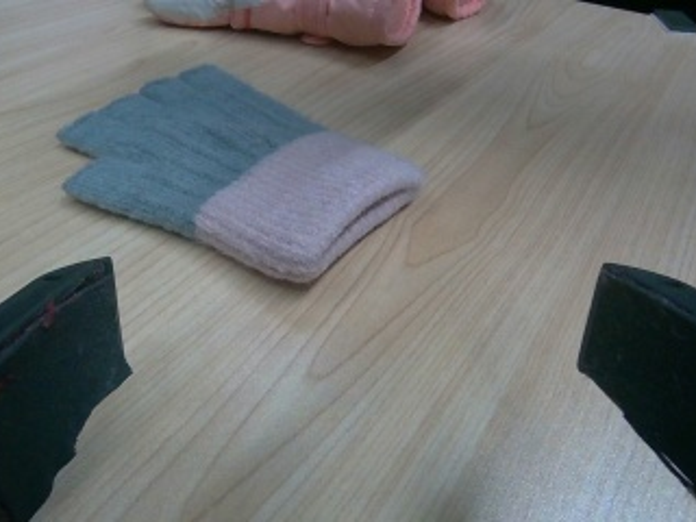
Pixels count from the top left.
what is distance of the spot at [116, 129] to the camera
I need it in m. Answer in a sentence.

The range from the camera to the spot at [116, 129] is 0.212 m.

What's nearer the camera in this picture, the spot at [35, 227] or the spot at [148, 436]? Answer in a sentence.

In this photo, of the spot at [35, 227] and the spot at [148, 436], the one closer to the camera is the spot at [148, 436].

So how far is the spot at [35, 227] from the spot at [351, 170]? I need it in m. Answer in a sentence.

Measured point to point, the spot at [35, 227] and the spot at [351, 170] are 0.125 m apart.

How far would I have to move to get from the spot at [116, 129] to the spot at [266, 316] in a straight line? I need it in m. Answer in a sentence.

The straight-line distance between the spot at [116, 129] and the spot at [266, 316] is 0.128 m.

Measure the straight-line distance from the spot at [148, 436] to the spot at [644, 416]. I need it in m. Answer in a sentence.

The spot at [644, 416] lies at a distance from the spot at [148, 436] of about 0.111 m.

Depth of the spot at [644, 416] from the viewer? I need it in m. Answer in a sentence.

The spot at [644, 416] appears at a camera distance of 0.081 m.

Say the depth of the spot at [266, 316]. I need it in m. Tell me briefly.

The spot at [266, 316] sits 0.153 m from the camera.

